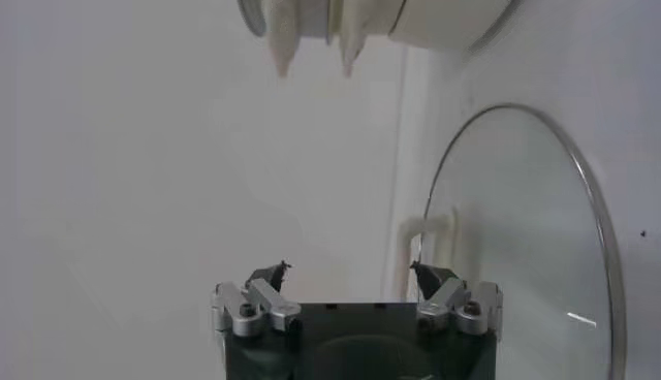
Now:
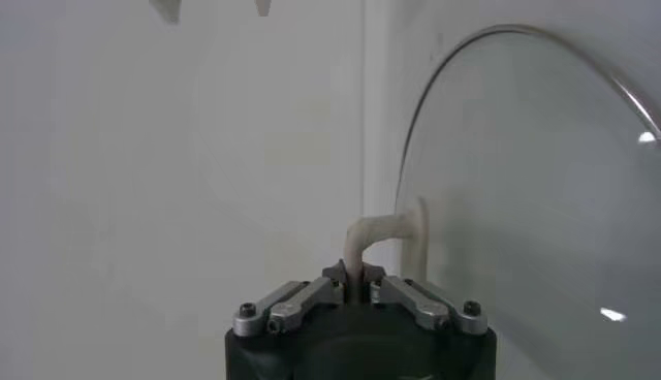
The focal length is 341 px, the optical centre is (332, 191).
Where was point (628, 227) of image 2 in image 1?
[576, 240]
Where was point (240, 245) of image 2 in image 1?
[280, 247]
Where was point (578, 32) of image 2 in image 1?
[558, 122]
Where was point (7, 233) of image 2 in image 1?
[92, 219]
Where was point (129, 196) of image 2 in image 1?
[193, 197]
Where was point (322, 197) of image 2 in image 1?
[355, 213]
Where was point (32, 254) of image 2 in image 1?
[109, 238]
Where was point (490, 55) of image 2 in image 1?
[505, 121]
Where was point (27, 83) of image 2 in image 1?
[124, 98]
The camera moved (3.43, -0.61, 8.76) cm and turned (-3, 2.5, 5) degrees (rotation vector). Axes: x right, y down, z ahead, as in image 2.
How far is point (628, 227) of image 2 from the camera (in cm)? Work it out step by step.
In image 1: (576, 240)
Lens distortion: small
With the camera's turn undone = (576, 240) rotated by (3, -2.5, -5) degrees = (556, 201)
Disparity in x = 556 - 628 = -72 px
Pixels from centre = 556 - 332 = 224 px
Depth = (focal length * move right - pixels from centre * move ahead) / disparity = (341 * 3.43 - 224 * 8.76) / (-72) = (1169.63 - 1962.24) / (-72) = -792.61 / (-72) = 11.0 cm
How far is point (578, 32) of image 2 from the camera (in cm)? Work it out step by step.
In image 1: (558, 122)
Lens distortion: small
With the camera's turn undone = (558, 122) rotated by (3, -2.5, -5) degrees = (533, 87)
Disparity in y = 87 - 32 = 55 px
Pixels from centre = 87 - 191 = -104 px
Depth = (focal length * move down - pixels from centre * move ahead) / disparity = (341 * (-0.61) - (-104) * 8.76) / 55 = (-208.01 - (-911.04)) / 55 = 703.03 / 55 = 12.8 cm
